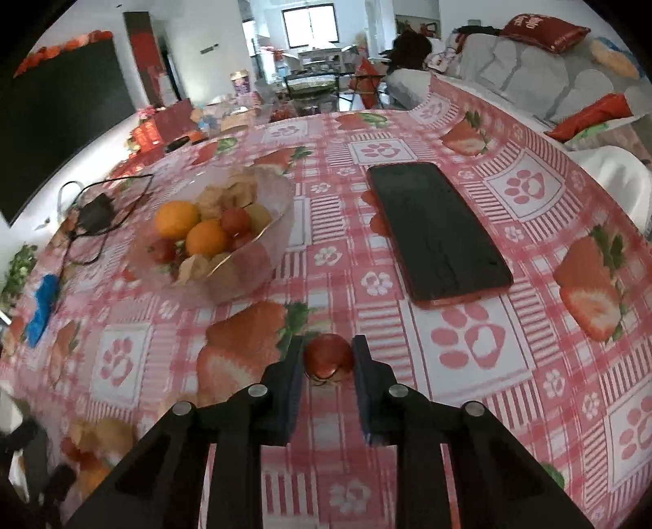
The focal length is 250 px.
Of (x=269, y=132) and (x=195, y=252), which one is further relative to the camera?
(x=269, y=132)

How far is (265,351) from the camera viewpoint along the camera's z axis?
0.14 metres

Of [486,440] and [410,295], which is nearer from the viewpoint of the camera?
[486,440]

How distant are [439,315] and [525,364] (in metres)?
0.06

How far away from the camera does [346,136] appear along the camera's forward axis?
0.31 metres

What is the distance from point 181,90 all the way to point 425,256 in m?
4.92

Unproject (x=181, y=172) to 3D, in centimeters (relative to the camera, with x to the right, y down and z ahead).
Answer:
(-23.8, -17.2, 33.2)

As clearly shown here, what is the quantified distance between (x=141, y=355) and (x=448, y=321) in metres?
0.21

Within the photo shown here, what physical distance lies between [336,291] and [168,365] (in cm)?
12.3

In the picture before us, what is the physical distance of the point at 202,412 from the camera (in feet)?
0.21

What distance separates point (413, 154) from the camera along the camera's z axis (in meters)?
0.26

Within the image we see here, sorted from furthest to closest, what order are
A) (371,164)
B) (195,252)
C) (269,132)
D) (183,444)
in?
(269,132) > (371,164) > (195,252) > (183,444)

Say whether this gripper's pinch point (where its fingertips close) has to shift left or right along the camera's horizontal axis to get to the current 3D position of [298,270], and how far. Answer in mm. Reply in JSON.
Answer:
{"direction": "left", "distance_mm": 22}

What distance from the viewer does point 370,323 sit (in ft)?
0.46

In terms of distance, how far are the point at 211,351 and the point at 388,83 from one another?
2.42 m

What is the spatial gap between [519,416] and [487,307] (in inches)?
2.78

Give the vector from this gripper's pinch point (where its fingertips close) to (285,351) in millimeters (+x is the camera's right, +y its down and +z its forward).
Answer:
(-25, 4, 5)

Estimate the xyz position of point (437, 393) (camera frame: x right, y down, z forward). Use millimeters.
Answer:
(55, 58, 109)

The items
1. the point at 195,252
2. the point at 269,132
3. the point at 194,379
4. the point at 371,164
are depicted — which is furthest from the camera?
the point at 269,132

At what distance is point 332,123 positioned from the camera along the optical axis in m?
0.35

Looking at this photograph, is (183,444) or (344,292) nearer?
(183,444)

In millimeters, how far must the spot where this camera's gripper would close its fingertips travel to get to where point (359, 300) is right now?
36

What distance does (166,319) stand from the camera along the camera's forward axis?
15.8 centimetres

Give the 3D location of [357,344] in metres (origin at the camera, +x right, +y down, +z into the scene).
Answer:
(0.013, 0.029, 0.107)

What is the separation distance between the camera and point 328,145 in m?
0.30

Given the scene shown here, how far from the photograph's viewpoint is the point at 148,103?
6.178ft

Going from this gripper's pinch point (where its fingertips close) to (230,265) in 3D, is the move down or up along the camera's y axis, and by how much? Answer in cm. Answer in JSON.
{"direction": "up", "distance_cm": 4.3}
